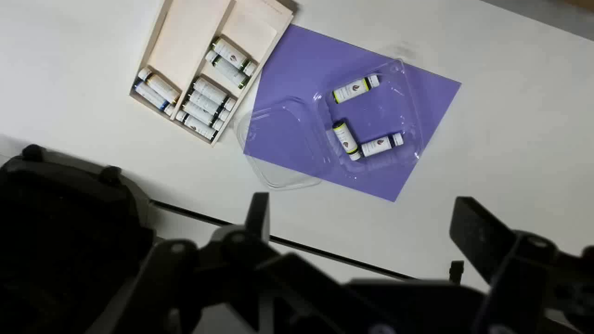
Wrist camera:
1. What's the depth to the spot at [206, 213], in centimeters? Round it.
76cm
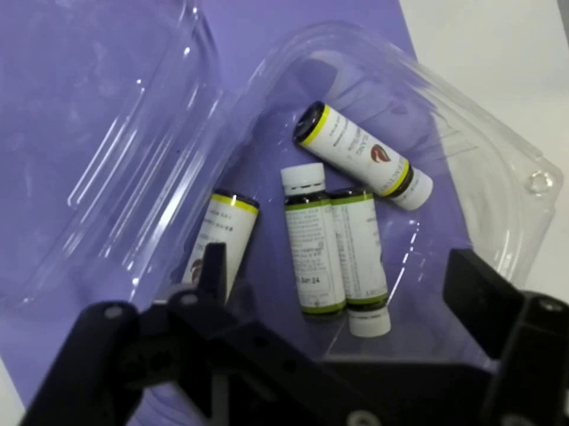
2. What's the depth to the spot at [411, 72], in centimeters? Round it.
26cm
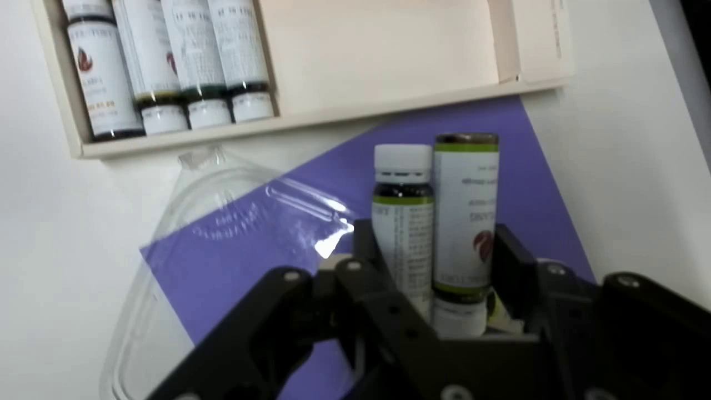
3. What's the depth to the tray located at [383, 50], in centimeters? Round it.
25cm
